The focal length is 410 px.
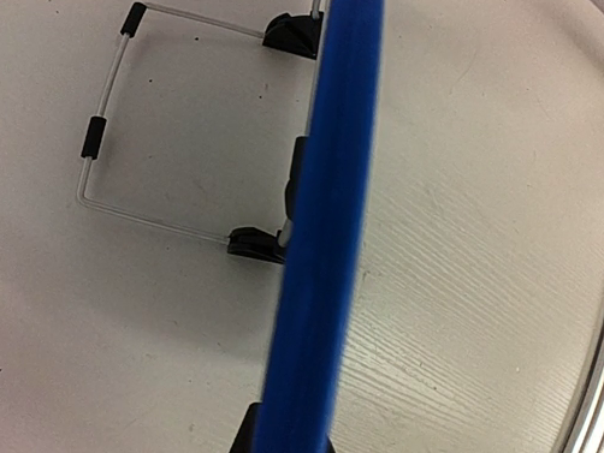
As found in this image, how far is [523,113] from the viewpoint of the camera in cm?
34.5

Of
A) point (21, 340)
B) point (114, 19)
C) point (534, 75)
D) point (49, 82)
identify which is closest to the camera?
point (21, 340)

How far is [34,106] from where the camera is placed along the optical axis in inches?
9.24

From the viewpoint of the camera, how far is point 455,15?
1.157 feet

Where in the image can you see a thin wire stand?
(104, 137)

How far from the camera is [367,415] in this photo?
248 mm

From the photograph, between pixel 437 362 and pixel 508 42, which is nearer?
pixel 437 362

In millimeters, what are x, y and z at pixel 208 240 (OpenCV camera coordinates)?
(-57, 9, 248)

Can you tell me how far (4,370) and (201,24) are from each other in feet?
0.92

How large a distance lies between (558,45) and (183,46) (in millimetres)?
427

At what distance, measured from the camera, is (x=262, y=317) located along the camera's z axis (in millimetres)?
246

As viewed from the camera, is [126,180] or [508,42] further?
[508,42]

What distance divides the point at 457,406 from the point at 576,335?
0.15 metres

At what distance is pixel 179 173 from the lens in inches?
9.91

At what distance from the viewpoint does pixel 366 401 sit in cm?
24.9

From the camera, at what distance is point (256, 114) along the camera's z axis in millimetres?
274

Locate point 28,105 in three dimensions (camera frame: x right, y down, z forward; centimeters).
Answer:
(-19.2, -8.4, 23.3)

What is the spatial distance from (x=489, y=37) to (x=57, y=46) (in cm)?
39.6
